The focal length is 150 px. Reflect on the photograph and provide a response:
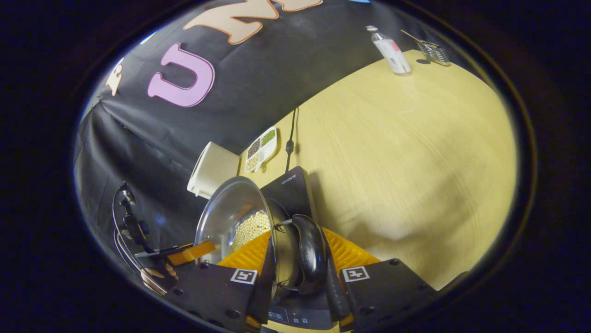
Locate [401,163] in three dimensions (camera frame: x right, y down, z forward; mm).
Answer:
(163, -11, 188)

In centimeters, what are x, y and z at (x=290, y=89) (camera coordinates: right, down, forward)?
(-2.0, -31.8, 44.7)

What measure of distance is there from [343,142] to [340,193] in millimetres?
123

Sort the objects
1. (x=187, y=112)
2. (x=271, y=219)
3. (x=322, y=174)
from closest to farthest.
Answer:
1. (x=271, y=219)
2. (x=322, y=174)
3. (x=187, y=112)

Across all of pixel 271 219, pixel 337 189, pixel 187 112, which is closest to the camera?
pixel 271 219

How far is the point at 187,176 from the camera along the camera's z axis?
703mm

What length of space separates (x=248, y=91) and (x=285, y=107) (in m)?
0.155

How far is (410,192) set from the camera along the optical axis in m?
0.159

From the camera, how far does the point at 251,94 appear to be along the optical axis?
17.41 inches

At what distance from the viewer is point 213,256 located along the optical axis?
8.54 inches

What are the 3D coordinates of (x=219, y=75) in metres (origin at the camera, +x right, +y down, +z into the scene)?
(-0.258, -0.362, 0.348)

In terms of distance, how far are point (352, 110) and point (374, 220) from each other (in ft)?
0.945

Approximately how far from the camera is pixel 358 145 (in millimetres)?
261

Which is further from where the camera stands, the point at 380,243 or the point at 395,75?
the point at 395,75

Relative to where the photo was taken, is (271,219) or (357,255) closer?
(357,255)

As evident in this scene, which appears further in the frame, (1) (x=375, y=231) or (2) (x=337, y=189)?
(2) (x=337, y=189)

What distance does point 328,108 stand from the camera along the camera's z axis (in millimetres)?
388

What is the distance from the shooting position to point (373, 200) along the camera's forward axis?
195mm

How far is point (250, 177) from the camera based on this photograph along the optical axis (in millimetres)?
472

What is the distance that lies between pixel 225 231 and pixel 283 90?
1.660 feet

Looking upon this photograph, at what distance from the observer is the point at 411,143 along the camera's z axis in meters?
0.186

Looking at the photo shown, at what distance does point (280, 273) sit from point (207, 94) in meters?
0.599

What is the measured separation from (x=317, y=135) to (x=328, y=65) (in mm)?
303
